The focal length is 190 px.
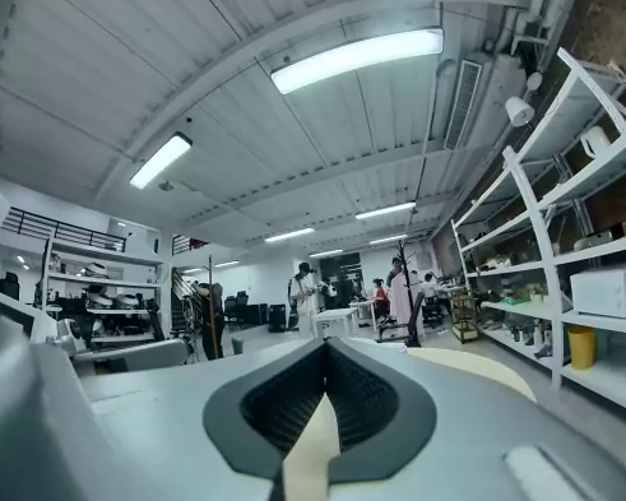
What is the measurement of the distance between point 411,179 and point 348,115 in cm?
198.3

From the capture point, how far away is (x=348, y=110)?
5.902 feet

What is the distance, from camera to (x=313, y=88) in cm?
152.5

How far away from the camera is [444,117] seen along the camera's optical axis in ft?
5.885

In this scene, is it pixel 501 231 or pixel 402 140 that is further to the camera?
pixel 402 140

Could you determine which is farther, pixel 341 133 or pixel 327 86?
pixel 341 133

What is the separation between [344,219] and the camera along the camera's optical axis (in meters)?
4.595

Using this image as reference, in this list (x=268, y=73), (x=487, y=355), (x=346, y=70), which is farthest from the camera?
(x=487, y=355)

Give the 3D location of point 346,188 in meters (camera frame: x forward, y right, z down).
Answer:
(3.416, 0.602, -1.155)

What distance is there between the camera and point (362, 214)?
3756 mm

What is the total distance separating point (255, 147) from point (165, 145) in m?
1.064

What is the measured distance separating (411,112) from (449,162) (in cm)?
152.3

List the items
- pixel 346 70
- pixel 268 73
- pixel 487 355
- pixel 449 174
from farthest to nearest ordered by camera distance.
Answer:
pixel 449 174 > pixel 487 355 > pixel 268 73 > pixel 346 70

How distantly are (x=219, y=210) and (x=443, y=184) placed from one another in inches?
179.61

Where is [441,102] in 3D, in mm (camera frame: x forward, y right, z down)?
(1584, 1432, -1692)

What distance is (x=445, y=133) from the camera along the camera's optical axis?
2.053m

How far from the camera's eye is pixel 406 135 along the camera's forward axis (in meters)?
2.156

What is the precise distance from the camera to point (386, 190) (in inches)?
141.22

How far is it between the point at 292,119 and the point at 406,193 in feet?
9.401

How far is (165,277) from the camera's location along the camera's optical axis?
3.216 m

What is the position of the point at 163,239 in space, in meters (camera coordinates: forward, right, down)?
(3.589, -3.175, -0.233)

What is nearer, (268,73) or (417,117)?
(268,73)

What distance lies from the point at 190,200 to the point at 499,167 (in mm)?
5063
